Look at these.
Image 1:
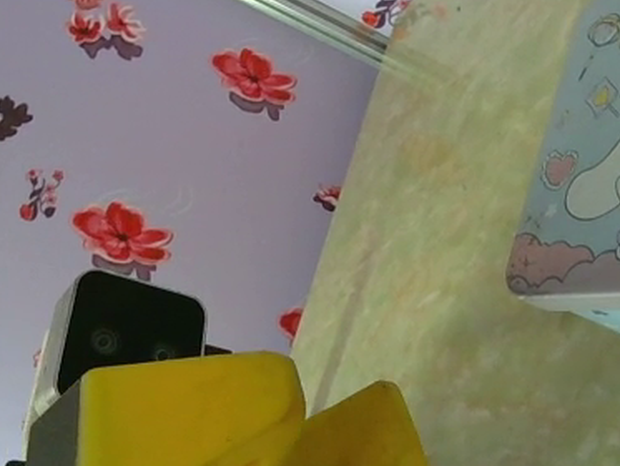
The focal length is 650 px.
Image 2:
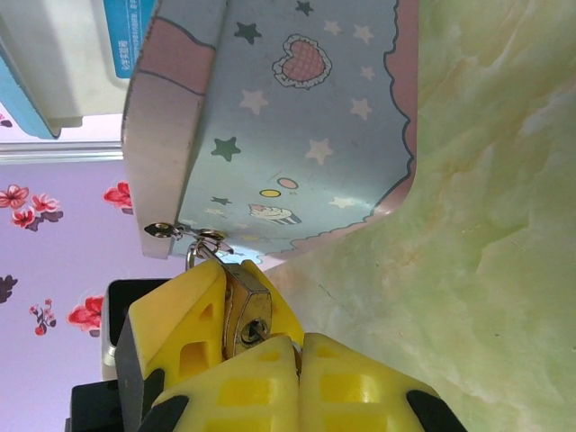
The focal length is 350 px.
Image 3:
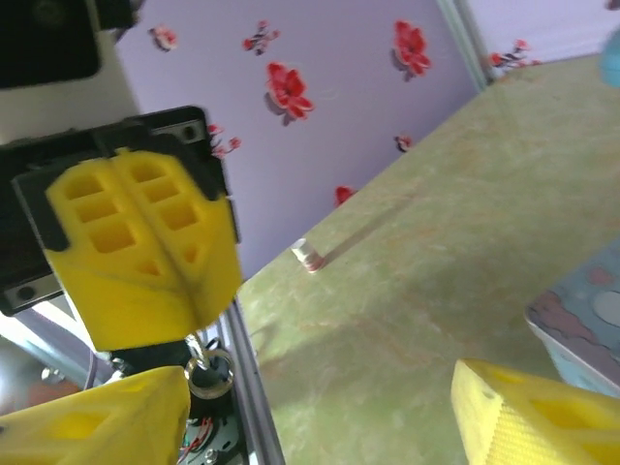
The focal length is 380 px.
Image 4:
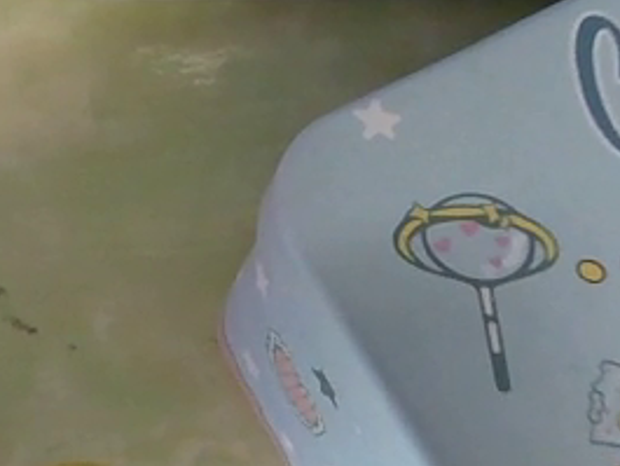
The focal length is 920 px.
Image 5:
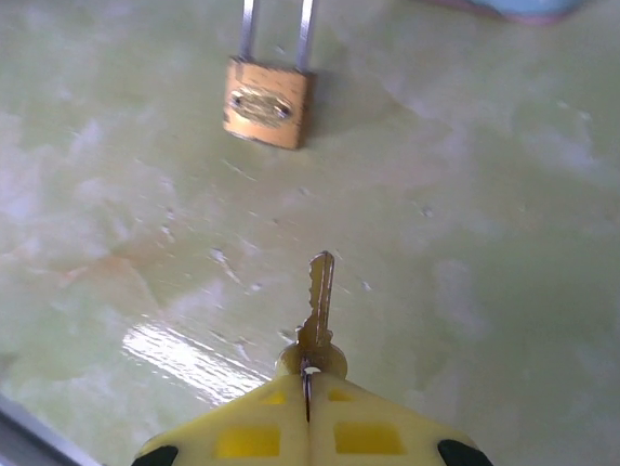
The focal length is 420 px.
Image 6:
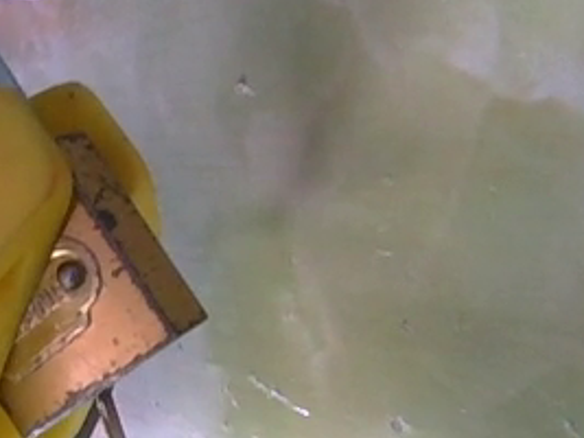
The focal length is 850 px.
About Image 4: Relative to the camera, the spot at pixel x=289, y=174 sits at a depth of 11.6 centimetres.
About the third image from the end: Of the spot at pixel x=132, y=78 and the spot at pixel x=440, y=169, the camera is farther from the spot at pixel x=132, y=78.
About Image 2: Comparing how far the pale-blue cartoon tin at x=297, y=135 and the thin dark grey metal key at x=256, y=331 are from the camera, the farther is the thin dark grey metal key.
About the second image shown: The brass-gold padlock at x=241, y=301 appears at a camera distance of 10.9 centimetres.
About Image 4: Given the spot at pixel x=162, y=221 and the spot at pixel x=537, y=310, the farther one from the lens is the spot at pixel x=162, y=221.
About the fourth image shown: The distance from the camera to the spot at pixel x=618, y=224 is 12.5 centimetres.
